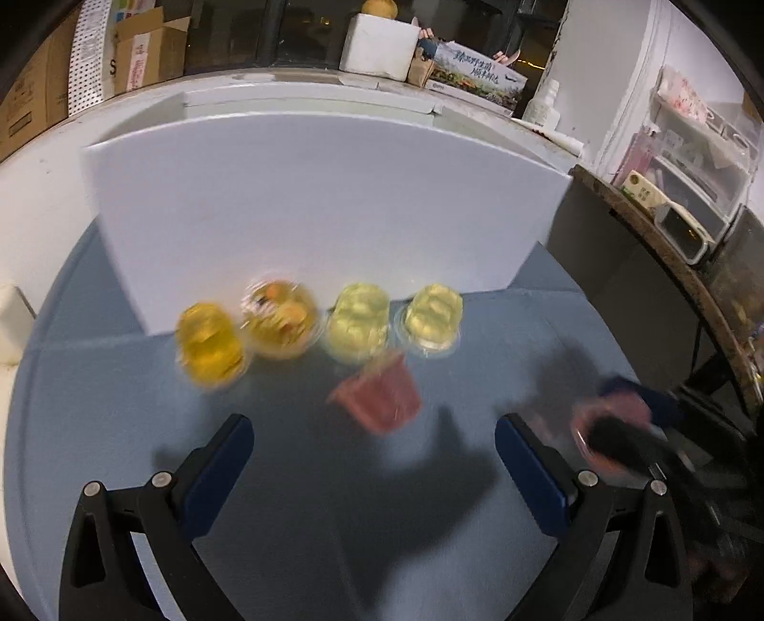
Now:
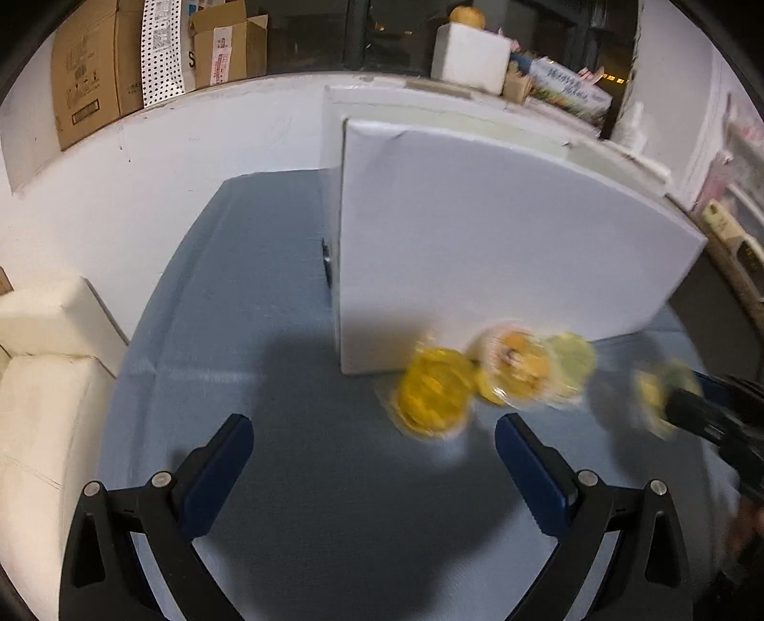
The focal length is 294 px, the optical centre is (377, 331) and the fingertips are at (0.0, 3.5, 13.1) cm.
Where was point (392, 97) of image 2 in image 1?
[244, 93]
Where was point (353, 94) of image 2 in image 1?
[207, 95]
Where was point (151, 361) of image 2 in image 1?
[39, 338]
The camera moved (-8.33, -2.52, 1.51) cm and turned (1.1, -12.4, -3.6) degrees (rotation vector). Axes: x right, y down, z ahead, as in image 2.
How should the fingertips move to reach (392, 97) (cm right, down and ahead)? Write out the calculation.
In image 1: (244, 93)
Lens distortion: too large to triangulate
Depth ≈ 19.9 cm
Right of the camera ≈ 1.3 cm
Down from the camera ≈ -20.6 cm
From the fingertips = (right, down, depth) − fingertips = (1.3, -20.6, 19.9) − (0.0, 3.5, 13.1) = (1.3, -24.1, 6.8) cm
Between the fingers? no
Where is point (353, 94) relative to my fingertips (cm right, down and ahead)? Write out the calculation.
In image 1: (207, 95)
Lens distortion: too large to triangulate
Depth ≈ 19.2 cm
Right of the camera ≈ -2.1 cm
Down from the camera ≈ -20.4 cm
From the fingertips = (right, down, depth) − fingertips = (-2.1, -20.4, 19.2) − (0.0, 3.5, 13.1) = (-2.1, -23.9, 6.1) cm
Between the fingers? no
